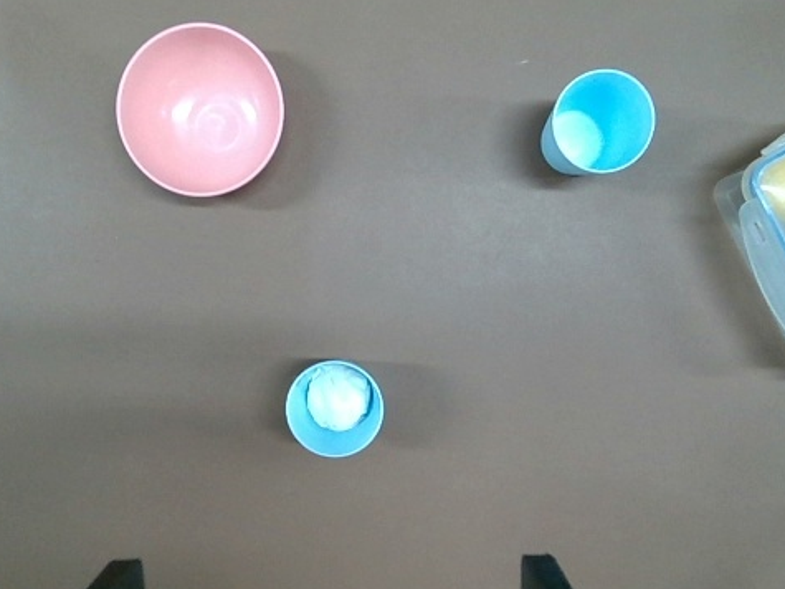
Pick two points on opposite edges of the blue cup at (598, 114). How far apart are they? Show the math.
Physical span: about 8.5 cm
Edges: (598, 70), (598, 172)
Span in pixels = 172 - 70 = 102 px
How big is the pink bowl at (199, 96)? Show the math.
Physical span: about 13.4 cm
Edges: (199, 23), (199, 196)
Span in pixels = 196 - 23 = 173 px
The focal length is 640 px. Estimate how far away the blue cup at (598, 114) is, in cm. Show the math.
Depth = focal length * physical span / span in pixels = 640 * 8.5 / 102 = 53.3 cm
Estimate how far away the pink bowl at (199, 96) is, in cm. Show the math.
Depth = focal length * physical span / span in pixels = 640 * 13.4 / 173 = 49.6 cm
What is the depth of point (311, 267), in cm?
56.8
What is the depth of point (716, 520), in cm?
58.4
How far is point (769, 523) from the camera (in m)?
0.58
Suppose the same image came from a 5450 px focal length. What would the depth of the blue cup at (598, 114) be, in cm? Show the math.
Depth = focal length * physical span / span in pixels = 5450 * 8.5 / 102 = 454.2 cm
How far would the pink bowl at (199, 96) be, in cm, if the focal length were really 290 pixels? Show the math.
Depth = focal length * physical span / span in pixels = 290 * 13.4 / 173 = 22.5 cm
